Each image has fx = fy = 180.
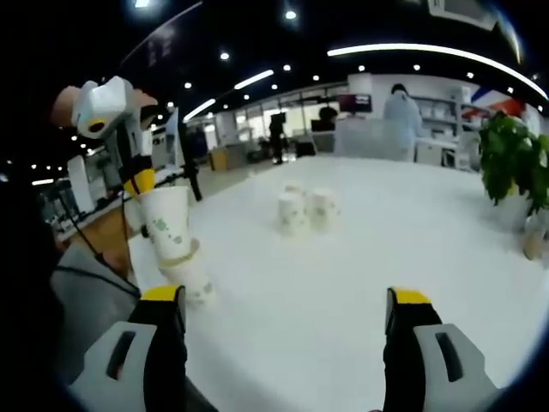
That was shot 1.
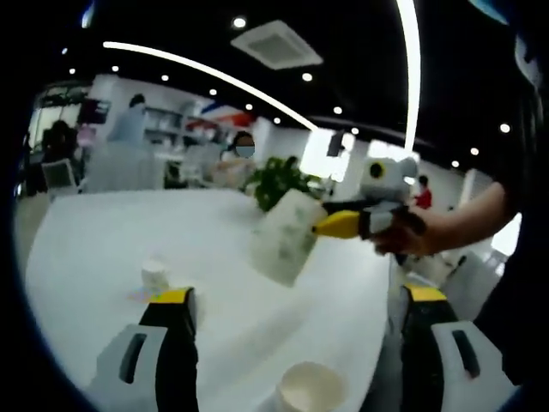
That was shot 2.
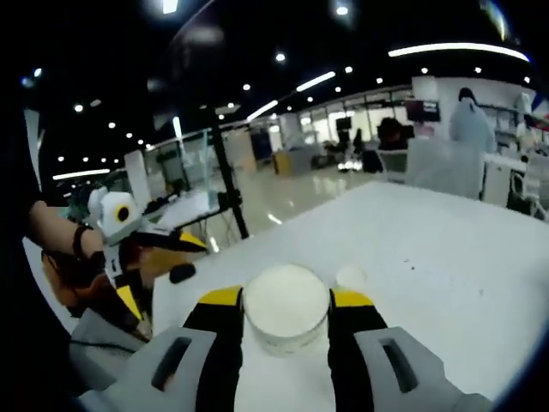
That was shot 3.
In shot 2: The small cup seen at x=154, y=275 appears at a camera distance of 0.23 metres.
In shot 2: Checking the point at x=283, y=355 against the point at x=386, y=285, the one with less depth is the point at x=283, y=355.
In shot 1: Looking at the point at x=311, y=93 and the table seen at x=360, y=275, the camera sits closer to the table seen at x=360, y=275.
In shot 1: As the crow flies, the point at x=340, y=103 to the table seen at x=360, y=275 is 3.04 metres.
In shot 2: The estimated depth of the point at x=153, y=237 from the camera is 0.44 metres.
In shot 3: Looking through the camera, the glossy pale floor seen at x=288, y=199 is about 3.71 metres away.
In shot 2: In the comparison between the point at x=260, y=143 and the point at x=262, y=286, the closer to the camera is the point at x=262, y=286.
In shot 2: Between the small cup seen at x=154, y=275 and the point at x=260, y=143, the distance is 6.46 metres.
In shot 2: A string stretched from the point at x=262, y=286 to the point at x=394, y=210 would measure 0.35 metres.
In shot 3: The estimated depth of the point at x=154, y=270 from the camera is 0.79 metres.
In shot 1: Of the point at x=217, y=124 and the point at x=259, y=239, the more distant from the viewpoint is the point at x=217, y=124.
